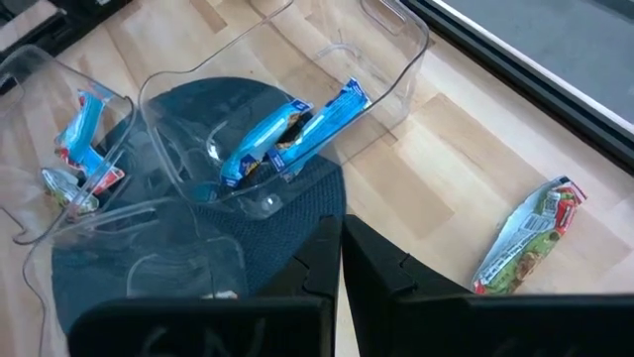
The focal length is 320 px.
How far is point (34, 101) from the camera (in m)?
0.528
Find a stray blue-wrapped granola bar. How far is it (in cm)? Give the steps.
Location: (291, 153)
Endpoints: (276, 168), (363, 92)
Span in the image = √((363 − 276)² + (168 − 92)²) = 116 px
Real span ≈ 12.9 cm
Depth = focal length × real span ÷ span in the image = 320 × 12.9 ÷ 116 = 35.6 cm
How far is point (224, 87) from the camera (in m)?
0.438
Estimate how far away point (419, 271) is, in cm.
6.8
